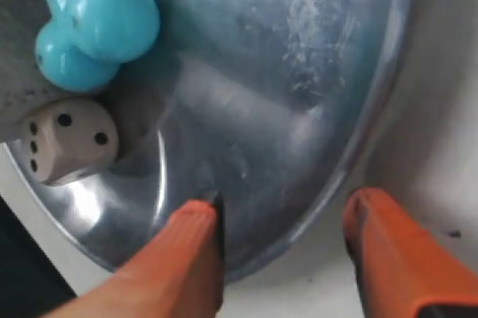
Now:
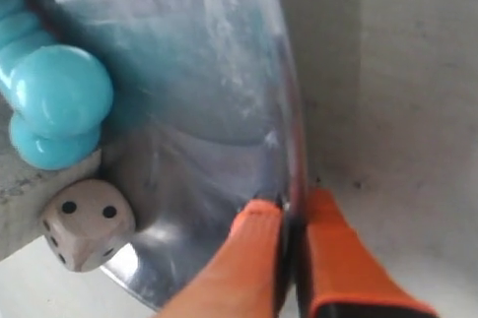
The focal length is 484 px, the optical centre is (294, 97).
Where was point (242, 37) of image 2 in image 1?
moved
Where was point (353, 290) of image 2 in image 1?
on the gripper
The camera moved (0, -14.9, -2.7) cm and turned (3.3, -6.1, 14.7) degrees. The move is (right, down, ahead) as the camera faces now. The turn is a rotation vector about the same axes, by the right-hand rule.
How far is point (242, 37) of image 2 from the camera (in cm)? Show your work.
Same point in image 1: it moved, so can't triangulate
Depth by eye ≈ 12.4 cm
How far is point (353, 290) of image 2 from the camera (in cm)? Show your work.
Same point in image 1: it moves with the camera, so can't triangulate
Depth by eye ≈ 7.5 cm
